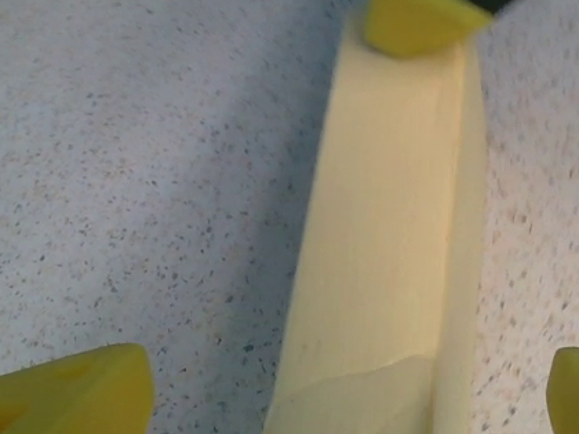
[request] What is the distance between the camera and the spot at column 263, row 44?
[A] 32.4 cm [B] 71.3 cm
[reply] A
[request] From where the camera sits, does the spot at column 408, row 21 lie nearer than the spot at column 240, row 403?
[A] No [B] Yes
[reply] B
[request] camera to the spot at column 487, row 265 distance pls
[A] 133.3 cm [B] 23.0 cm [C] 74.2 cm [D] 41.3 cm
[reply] B
